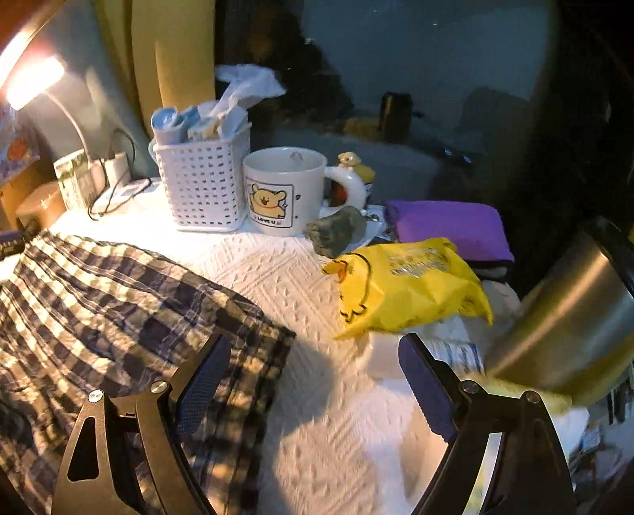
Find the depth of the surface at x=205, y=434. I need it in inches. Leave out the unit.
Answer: 4.2
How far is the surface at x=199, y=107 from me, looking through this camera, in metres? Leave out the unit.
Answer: 0.226
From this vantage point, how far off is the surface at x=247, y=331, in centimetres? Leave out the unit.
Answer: 15.5
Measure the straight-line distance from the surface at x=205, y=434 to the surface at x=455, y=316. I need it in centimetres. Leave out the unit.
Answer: 20.9
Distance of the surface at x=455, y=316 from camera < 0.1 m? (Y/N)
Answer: N.
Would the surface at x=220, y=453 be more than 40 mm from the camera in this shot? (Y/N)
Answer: Y.
